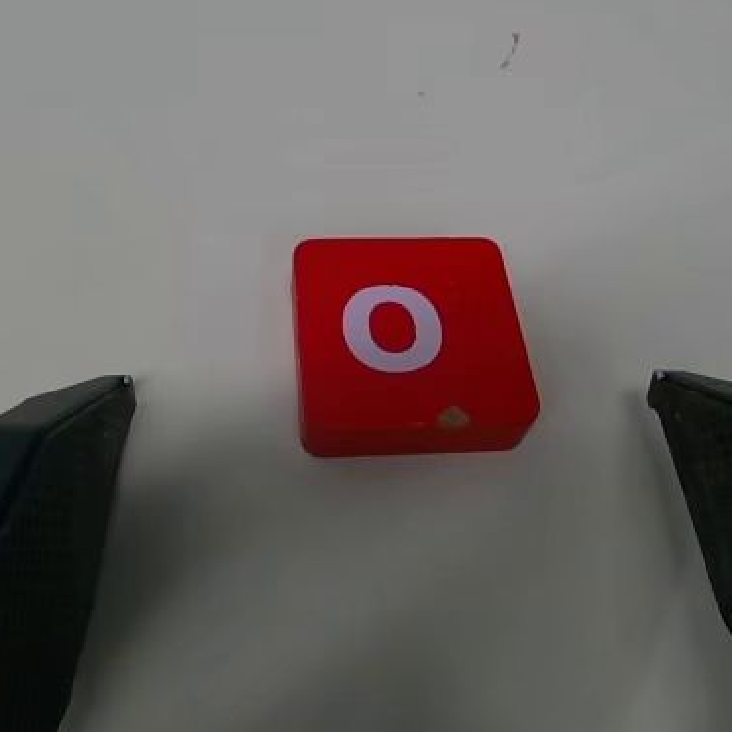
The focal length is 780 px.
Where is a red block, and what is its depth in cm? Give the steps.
Pixel: (413, 362)
Edge pixels: (296, 349), (523, 341)
Size in the image = √((523 - 296)² + (349 - 341)²) = 227 px
True size ≈ 3.2 cm
Depth = focal length × true size / size in the image = 780 × 3.2 / 227 = 11.0 cm
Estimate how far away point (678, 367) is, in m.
0.12
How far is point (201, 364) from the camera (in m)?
0.12
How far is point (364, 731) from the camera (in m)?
0.09
